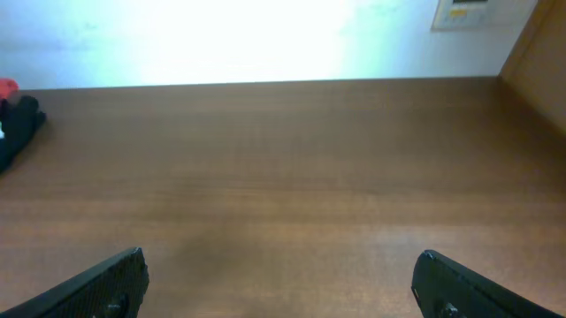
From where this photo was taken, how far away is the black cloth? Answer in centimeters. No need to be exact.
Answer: 66
